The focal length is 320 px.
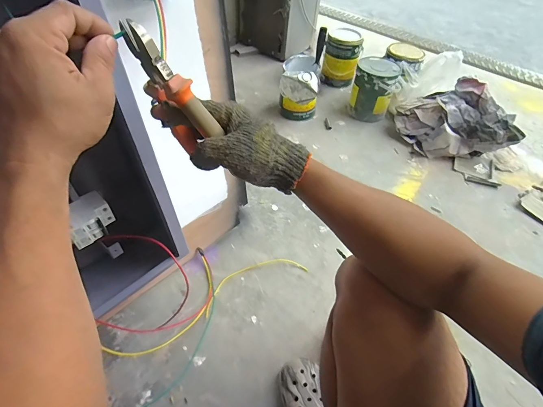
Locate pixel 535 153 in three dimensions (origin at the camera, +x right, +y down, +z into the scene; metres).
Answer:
(1.071, -0.204, 1.285)

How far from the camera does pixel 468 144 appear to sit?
3.741ft

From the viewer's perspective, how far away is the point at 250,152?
308 millimetres

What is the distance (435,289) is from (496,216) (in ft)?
2.95

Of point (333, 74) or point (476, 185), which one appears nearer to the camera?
point (476, 185)

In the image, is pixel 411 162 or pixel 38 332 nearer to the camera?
pixel 38 332

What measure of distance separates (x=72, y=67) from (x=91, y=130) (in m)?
0.04

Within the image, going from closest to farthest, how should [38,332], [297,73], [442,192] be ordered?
1. [38,332]
2. [442,192]
3. [297,73]

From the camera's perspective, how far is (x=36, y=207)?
205mm

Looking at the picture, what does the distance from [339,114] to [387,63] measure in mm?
267

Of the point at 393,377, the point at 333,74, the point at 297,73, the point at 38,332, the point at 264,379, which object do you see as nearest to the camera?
the point at 38,332

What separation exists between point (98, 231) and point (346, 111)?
1182 millimetres

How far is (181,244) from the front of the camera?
0.57 m

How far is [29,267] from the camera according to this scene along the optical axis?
0.653ft

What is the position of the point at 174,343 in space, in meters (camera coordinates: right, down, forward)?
(-0.210, 0.305, 0.687)

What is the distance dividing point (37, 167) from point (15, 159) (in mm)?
13

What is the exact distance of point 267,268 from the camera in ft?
2.73

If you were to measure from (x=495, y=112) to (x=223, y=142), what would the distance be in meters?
1.15

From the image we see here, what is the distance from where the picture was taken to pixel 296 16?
5.042ft

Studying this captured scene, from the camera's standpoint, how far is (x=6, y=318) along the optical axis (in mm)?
188

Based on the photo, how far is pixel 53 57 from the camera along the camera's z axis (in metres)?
0.21

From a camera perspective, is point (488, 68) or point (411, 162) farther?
point (488, 68)

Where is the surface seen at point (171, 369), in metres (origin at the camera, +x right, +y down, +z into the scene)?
(-0.208, 0.346, 0.656)
